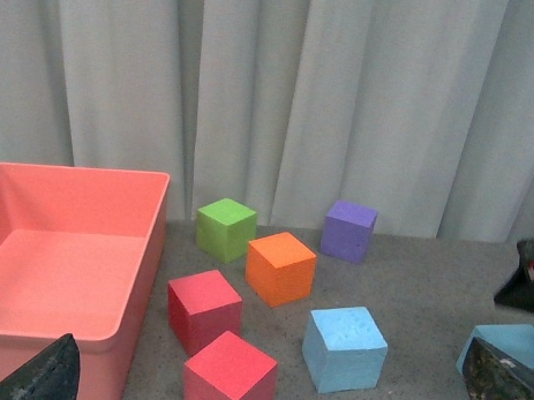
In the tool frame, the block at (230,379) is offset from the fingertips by 0.2 in to the left, 8.1 in down and 8.2 in forward.
